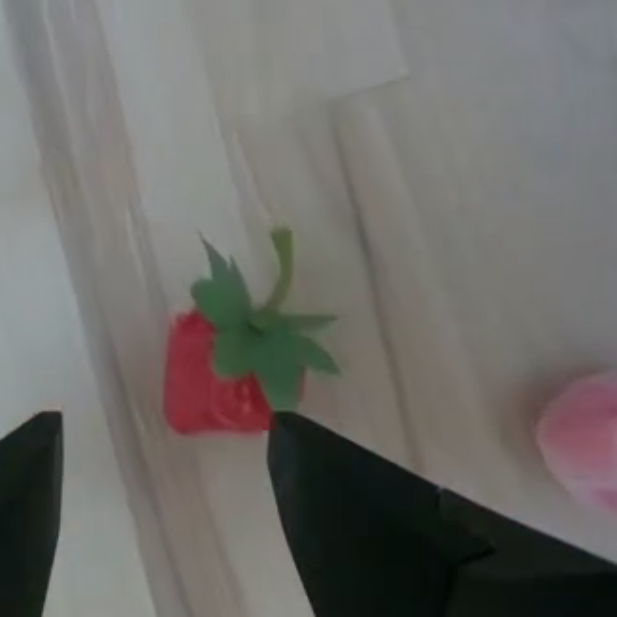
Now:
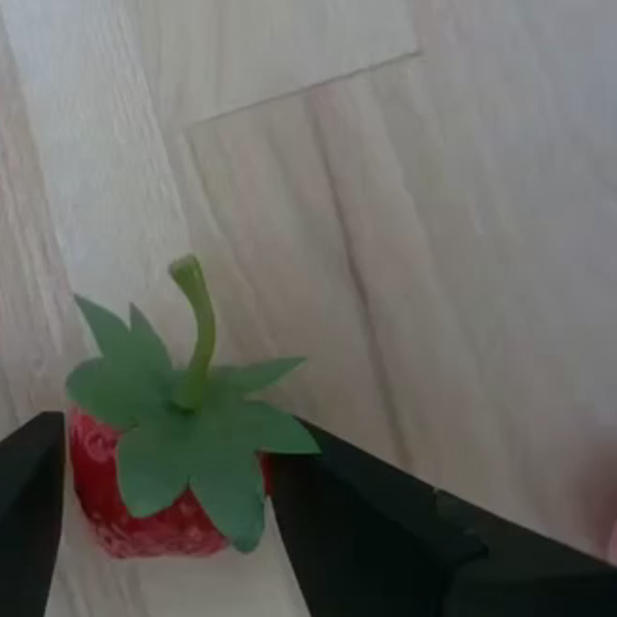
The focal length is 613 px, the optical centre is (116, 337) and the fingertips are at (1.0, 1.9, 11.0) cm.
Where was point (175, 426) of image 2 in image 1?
[250, 338]
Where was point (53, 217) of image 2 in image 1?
[139, 186]
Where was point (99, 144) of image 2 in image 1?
[174, 137]
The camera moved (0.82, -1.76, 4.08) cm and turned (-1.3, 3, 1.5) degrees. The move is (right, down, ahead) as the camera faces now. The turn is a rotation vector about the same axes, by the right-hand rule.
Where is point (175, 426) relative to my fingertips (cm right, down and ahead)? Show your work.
Same point in image 1: (250, 338)
Lens distortion: small
With the camera's turn undone = (250, 338) rotated by (1.3, -3, -1.5) degrees = (217, 321)
Disparity in y = 321 - 426 = -105 px
Pixels from centre = 321 - 337 = -16 px
Depth = (focal length · move down - pixels from centre · move ahead) / disparity = (613 · (-1.76) - (-16) · 4.08) / (-105) = (-1078.88 - (-65.28)) / (-105) = -1013.6 / (-105) = 9.7 cm
Right of the camera = (x - centre x) · depth / focal length = (175 - 116) · 9.7 / 613 = 0.9 cm
Down from the camera = (y - centre y) · depth / focal length = (426 - 337) · 9.7 / 613 = 1.4 cm
From the fingertips = (right, down, depth) - fingertips = (0.9, 1.4, 9.7) - (1.0, 1.9, 11.0) = (-0.1, -0.5, -1.3) cm
Is that point where the fingertips would close? yes
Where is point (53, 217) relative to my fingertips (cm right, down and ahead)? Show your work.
Same point in image 1: (139, 186)
Lens distortion: small
With the camera's turn undone = (139, 186) rotated by (1.3, -3, -1.5) degrees = (103, 171)
Disparity in x = 103 - 53 = 50 px
Pixels from centre = 103 - 116 = -13 px
Depth = (focal length · move right - pixels from centre · move ahead) / disparity = (613 · 0.82 - (-13) · 4.08) / 50 = (502.66 - (-53.04)) / 50 = 555.7 / 50 = 11.1 cm
Right of the camera = (x - centre x) · depth / focal length = (53 - 116) · 11.1 / 613 = -1.1 cm
Down from the camera = (y - centre y) · depth / focal length = (217 - 337) · 11.1 / 613 = -2.2 cm
From the fingertips = (right, down, depth) - fingertips = (-1.1, -2.2, 11.1) - (1.0, 1.9, 11.0) = (-2.1, -4.1, 0.1) cm
Is that point where the fingertips would close? no
